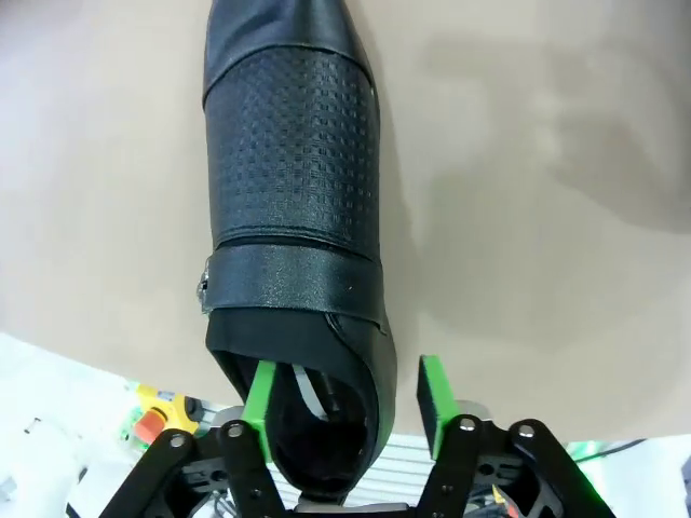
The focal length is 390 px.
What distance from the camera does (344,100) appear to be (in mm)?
144

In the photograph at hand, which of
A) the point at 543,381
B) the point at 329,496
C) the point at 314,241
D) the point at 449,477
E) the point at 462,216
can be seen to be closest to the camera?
the point at 449,477

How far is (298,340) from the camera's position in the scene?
13.0 cm

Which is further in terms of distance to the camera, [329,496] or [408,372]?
[408,372]

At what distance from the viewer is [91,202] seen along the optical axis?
248 mm

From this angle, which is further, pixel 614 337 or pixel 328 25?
pixel 614 337

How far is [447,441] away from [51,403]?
615 mm

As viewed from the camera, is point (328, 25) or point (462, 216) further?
point (462, 216)

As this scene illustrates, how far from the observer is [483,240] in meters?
0.20

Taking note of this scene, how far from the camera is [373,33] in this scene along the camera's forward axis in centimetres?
16.3

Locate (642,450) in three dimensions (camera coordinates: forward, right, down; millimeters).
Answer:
(346, 369, 228)

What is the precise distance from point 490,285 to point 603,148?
96 millimetres

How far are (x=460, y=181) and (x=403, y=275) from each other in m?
0.06

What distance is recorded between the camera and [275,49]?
141mm

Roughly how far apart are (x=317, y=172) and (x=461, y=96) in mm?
84

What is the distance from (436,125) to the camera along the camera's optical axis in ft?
0.58

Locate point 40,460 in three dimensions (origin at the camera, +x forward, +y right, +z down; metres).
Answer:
(0.377, -0.426, 0.270)

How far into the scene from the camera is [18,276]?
0.32 meters

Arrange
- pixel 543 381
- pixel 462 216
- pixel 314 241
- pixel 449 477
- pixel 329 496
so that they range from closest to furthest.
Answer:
pixel 449 477, pixel 314 241, pixel 329 496, pixel 462 216, pixel 543 381

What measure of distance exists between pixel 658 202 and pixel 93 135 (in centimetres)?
35.3

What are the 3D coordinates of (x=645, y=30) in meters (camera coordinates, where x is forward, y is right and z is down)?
(0.125, 0.148, -0.117)

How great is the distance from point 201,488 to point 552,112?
20.4 cm

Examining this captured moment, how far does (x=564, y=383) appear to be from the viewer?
223 mm
